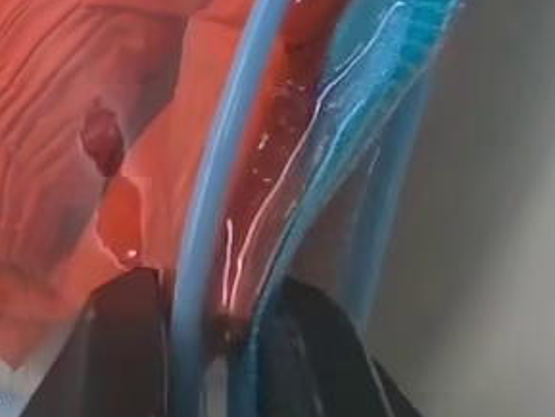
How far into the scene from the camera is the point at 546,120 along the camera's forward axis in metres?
0.108

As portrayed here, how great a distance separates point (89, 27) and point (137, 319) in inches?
2.35

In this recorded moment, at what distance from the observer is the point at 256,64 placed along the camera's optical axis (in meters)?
0.083

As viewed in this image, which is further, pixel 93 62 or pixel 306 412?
pixel 93 62

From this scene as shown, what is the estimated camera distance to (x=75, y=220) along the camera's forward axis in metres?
0.120

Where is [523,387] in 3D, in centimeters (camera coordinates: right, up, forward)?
(3.3, -2.5, 10.8)

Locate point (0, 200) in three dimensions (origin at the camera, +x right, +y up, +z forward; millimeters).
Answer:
(-48, 1, 125)

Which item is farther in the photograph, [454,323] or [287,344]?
[454,323]

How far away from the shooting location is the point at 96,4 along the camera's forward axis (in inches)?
4.59

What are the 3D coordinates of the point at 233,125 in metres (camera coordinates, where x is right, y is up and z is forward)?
(-0.005, 0.009, 0.082)

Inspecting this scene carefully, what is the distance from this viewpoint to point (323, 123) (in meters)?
0.087

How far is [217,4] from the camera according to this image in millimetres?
100

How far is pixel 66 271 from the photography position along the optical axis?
11.9 cm

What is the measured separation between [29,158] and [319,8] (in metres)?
0.059

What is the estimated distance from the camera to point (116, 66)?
11.6 centimetres

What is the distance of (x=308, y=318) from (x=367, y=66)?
3.0 centimetres

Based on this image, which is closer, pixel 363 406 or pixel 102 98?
pixel 363 406

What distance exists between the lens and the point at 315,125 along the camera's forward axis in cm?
8.7

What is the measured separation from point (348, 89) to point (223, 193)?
0.74 inches

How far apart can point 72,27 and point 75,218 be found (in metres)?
0.030

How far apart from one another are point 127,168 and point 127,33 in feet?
0.072
